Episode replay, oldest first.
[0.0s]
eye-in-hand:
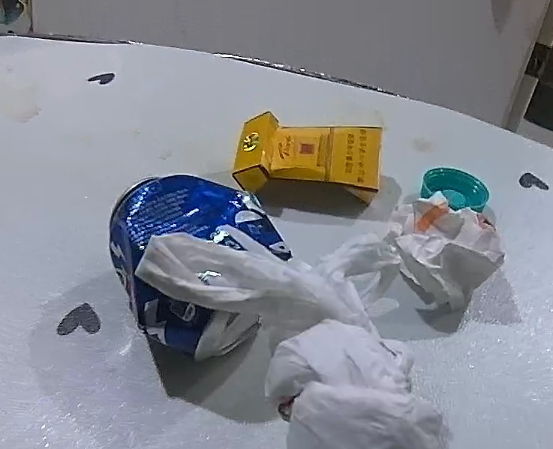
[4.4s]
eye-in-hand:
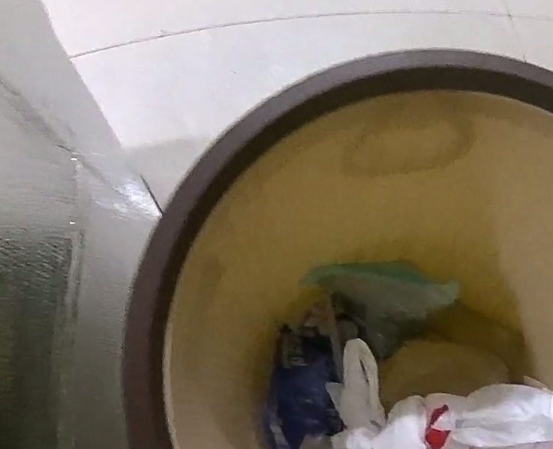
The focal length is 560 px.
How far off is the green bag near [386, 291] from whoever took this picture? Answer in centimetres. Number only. 37.8
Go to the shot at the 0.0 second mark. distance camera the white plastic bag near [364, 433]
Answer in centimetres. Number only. 12.2
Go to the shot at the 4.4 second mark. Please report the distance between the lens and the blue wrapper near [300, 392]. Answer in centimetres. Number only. 38.5
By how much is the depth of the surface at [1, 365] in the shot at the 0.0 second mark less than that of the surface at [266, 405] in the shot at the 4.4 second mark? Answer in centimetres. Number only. 11.0
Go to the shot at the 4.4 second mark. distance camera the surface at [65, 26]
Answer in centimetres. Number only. 87.2
